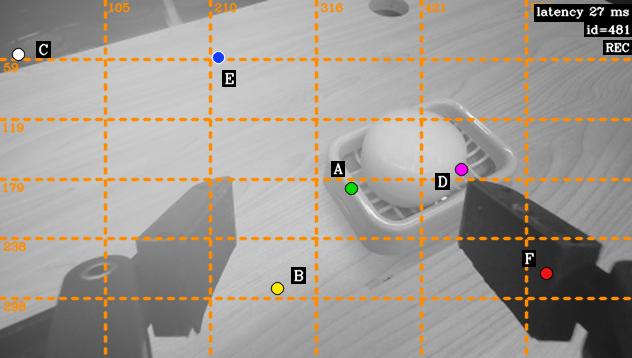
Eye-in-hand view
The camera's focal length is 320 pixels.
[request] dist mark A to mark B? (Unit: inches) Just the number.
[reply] 3.1
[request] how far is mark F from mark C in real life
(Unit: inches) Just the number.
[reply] 71.5
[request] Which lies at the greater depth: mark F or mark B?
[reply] mark B
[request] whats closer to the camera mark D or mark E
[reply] mark D
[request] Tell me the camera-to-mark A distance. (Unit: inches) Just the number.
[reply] 8.1
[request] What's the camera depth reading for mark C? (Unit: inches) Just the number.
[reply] 50.8
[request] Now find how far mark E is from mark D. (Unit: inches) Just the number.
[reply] 10.2
